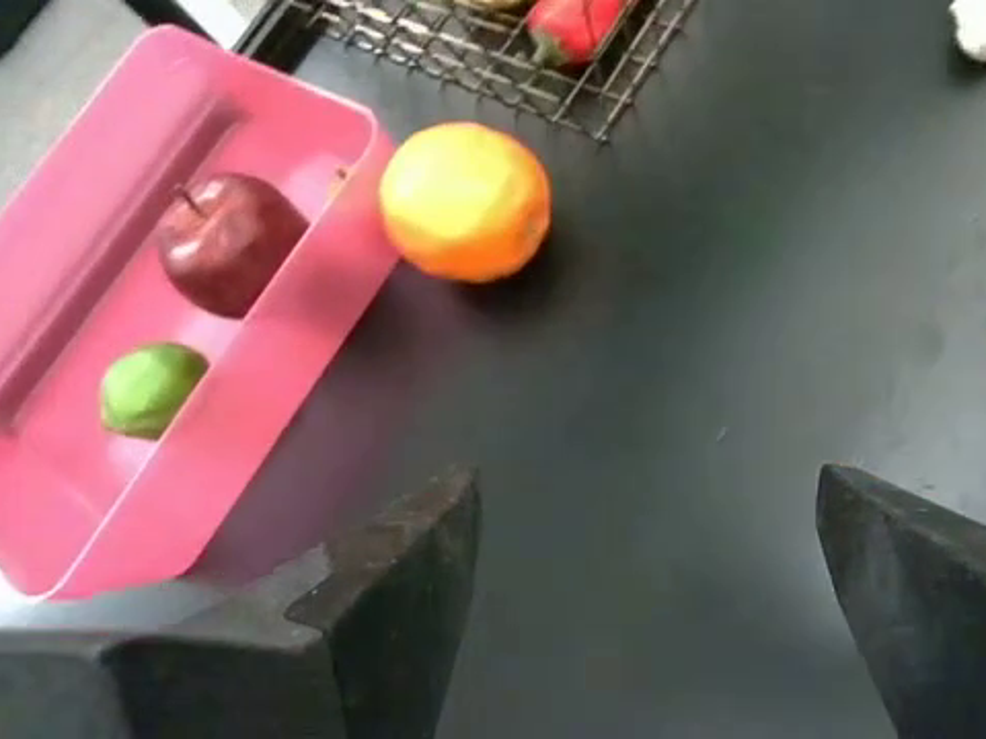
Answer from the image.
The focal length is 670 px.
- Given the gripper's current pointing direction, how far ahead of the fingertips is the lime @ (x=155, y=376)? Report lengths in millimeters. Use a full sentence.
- Ignoring sideways offset, the lime @ (x=155, y=376) is ahead of the fingertips along the gripper's pointing direction by 202 mm.
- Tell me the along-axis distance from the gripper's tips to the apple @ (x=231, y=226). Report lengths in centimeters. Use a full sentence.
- Ignoring sideways offset, the apple @ (x=231, y=226) is ahead of the fingertips along the gripper's pointing direction by 20.1 cm.
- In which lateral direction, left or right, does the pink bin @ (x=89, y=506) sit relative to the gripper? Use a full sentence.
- With respect to the fingers, the pink bin @ (x=89, y=506) is located on the left.
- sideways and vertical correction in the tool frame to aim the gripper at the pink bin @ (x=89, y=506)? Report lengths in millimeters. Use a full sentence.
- The sideways and vertical offset from the gripper's axis to the pink bin @ (x=89, y=506) is 282 mm left and 132 mm down.
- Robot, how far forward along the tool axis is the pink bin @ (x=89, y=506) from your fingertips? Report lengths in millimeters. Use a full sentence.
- The along-axis distance from the fingertips to the pink bin @ (x=89, y=506) works out to 212 mm.
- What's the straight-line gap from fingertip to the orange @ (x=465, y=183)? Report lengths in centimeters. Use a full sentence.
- The separation between the fingertips and the orange @ (x=465, y=183) measures 20.7 cm.
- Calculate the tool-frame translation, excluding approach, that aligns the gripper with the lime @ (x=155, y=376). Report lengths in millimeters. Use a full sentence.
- To line the gripper up with the lime @ (x=155, y=376) in its own frame, it should move 222 mm left and 54 mm down.
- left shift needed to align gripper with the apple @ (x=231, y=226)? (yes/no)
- yes
